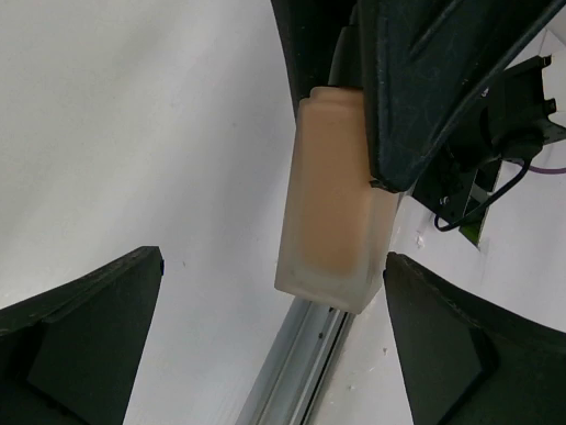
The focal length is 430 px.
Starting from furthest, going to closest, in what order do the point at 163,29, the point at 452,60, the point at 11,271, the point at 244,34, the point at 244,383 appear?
the point at 244,34 → the point at 163,29 → the point at 244,383 → the point at 11,271 → the point at 452,60

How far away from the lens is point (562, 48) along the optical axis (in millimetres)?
671

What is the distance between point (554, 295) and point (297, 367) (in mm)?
385

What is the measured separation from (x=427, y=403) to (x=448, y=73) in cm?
8.7

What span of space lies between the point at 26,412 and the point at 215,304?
1.042 feet

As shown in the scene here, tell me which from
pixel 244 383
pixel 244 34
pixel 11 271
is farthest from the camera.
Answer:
pixel 244 34

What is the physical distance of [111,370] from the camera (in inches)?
4.39

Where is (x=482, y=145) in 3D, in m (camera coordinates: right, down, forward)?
(0.219, -0.074, 0.470)

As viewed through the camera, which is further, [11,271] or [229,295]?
[229,295]

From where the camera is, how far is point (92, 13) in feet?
1.293

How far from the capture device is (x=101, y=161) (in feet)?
1.225

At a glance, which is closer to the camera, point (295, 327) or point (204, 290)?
point (204, 290)

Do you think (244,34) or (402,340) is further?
(244,34)

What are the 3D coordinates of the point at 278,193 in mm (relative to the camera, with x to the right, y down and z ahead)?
(-5, -19, 436)

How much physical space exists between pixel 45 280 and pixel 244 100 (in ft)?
0.804

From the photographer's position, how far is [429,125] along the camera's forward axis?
12.1 centimetres

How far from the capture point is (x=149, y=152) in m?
0.392

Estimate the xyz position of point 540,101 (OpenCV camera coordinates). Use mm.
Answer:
(240, -104, 397)

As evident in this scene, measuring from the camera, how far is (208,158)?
41.3 cm

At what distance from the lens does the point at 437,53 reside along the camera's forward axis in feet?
0.382

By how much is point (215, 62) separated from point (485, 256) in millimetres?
393

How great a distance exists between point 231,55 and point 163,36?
0.069m

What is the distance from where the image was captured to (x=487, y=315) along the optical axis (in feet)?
0.290
